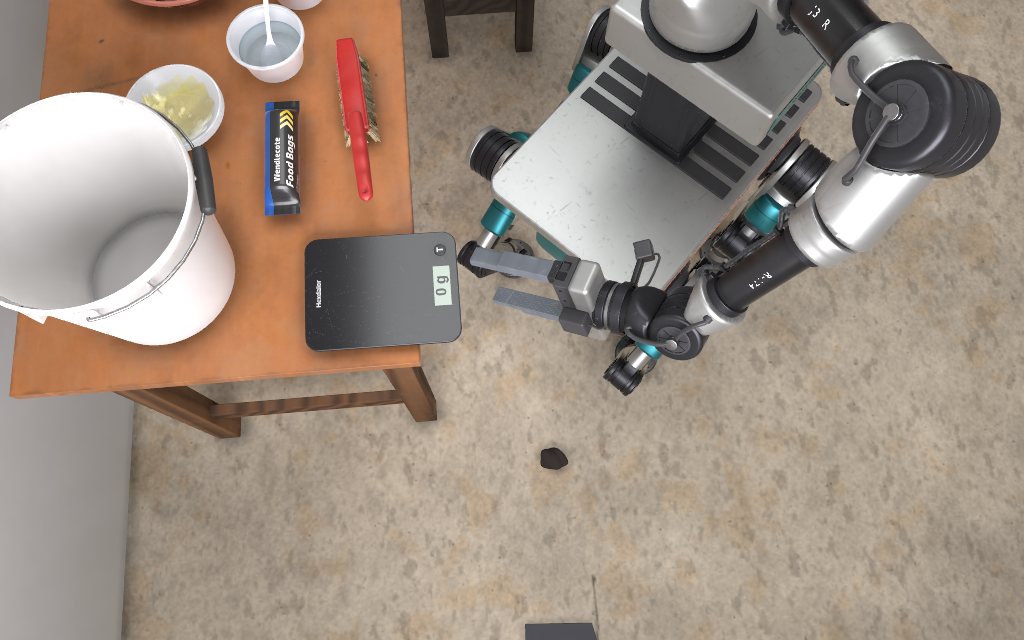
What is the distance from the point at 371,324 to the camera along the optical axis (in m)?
1.12

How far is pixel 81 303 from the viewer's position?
3.610 feet

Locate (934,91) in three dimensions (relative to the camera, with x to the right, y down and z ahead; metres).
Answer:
(0.361, -0.195, 0.676)

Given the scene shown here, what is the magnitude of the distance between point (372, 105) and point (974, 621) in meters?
1.65

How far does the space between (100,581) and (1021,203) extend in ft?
7.66

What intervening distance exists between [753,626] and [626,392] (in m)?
0.59

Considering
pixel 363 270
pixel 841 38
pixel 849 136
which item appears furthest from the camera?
pixel 849 136

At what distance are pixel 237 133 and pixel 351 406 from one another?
655 millimetres

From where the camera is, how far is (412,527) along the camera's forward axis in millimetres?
1769

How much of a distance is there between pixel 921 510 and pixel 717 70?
1.25 m

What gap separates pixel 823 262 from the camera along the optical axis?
0.80m

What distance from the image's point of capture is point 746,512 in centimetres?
178.3

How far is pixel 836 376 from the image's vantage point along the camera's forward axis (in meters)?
1.88

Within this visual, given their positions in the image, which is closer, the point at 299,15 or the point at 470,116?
the point at 299,15

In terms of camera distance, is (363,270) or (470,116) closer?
(363,270)

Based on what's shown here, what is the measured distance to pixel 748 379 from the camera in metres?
1.87

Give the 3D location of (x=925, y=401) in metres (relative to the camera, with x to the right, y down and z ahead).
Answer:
(0.972, 0.192, 1.861)

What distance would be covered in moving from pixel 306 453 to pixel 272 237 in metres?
0.78

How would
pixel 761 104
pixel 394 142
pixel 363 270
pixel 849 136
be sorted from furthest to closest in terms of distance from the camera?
1. pixel 849 136
2. pixel 394 142
3. pixel 363 270
4. pixel 761 104

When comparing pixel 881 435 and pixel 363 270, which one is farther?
pixel 881 435

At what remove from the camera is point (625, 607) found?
5.650 ft

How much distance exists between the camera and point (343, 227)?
3.872 feet

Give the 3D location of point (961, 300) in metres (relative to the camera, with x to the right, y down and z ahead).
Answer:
(1.099, -0.048, 1.936)
